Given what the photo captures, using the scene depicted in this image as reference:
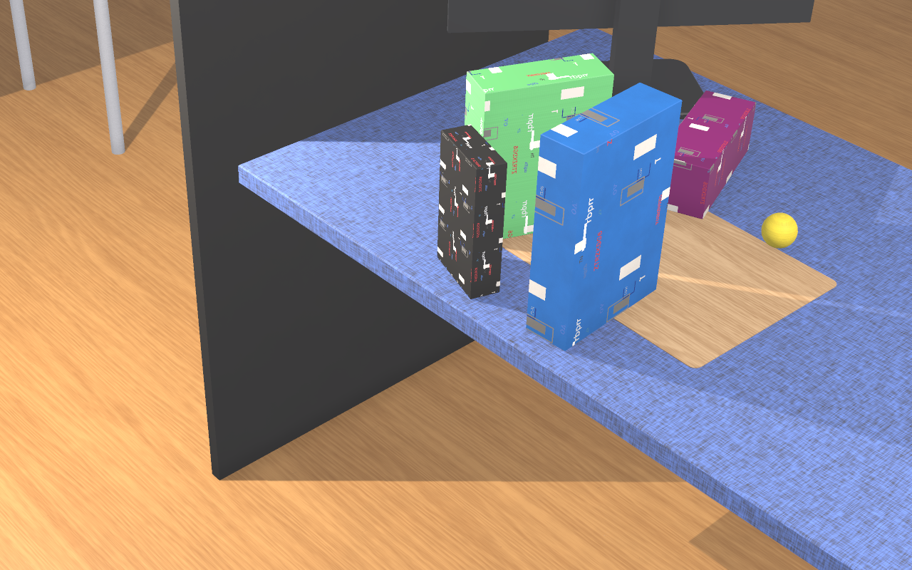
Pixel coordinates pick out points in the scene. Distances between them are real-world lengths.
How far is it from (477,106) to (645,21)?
428 millimetres

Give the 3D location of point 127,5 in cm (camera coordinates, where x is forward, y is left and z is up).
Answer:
(366.5, 84.3, 71.9)

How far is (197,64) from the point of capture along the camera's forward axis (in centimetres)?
183.7

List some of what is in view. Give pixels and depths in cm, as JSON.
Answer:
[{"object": "box", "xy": [471, 210], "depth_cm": 154.9}]

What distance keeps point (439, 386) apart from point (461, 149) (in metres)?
0.956

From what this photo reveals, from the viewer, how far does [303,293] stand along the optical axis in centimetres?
217.7

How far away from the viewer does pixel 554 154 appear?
1.422m

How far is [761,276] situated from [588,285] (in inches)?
10.41

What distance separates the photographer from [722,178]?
5.922 ft

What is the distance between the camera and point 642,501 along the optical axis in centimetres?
222.7

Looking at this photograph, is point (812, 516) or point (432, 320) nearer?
point (812, 516)

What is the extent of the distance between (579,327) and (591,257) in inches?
3.45

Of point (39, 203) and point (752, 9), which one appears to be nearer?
point (752, 9)

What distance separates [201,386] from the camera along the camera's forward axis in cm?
242.3

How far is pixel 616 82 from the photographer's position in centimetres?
198.7

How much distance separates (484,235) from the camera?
1.566 m

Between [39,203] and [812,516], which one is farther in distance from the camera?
[39,203]

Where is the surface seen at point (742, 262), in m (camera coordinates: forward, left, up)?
(1.687, -0.338, 0.027)
